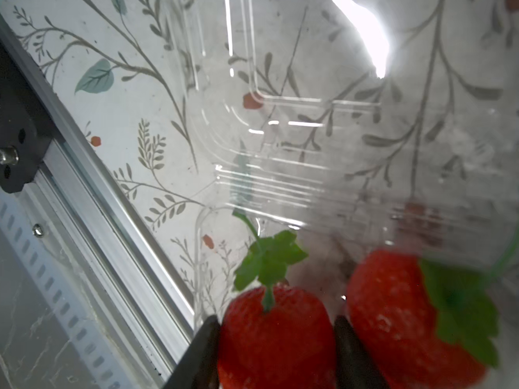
lateral correction for the berry located at (391, 310): Right.
the berry located at (391, 310) camera depth: 8.0 cm.
gap fingertips the strawberry located at (277, 346): 2.1 cm.
